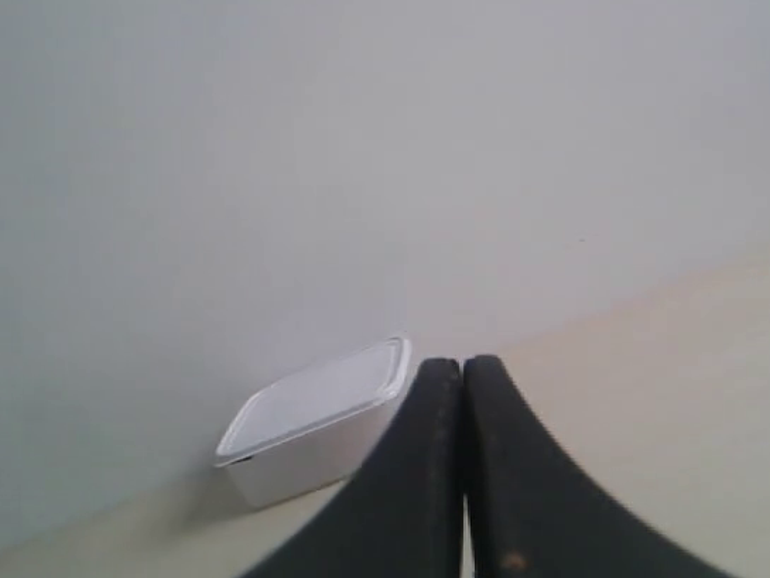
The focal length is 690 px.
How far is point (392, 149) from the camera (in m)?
0.68
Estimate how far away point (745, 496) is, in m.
0.43
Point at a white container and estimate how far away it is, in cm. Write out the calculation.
Location: (308, 428)
Endpoints: (217, 464), (401, 392)
Span in the image = sqrt((401 - 217)^2 + (464 - 392)^2) = 198 px
Actual span: about 18.2 cm
Distance from the camera = focal length * actual span / span in the image = 690 * 18.2 / 198 = 63.4 cm
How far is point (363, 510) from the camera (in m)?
0.07
